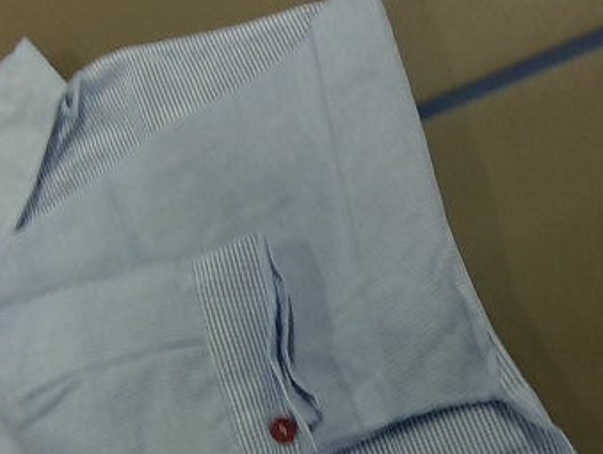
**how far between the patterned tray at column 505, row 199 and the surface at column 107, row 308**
The camera can't see the patterned tray from here.

**From this vantage point, how far off is the cuff?**
Looks like 417 mm.

**Would the surface at column 575, row 221 be more than 200 mm from the camera in this shot? (yes/no)**
yes

